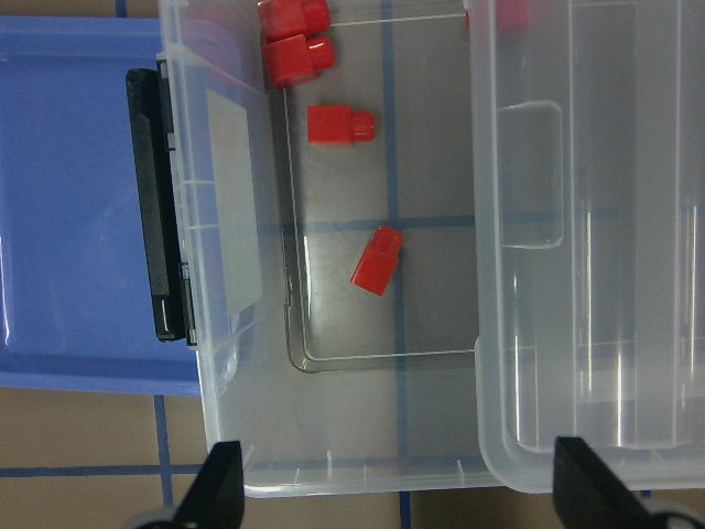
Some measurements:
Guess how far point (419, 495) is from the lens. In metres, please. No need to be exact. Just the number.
0.51
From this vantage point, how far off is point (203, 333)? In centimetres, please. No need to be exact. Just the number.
32
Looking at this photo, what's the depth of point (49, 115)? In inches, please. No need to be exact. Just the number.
18
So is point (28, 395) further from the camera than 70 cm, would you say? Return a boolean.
False
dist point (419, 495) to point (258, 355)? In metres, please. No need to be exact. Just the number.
0.23
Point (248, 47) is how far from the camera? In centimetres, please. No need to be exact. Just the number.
41
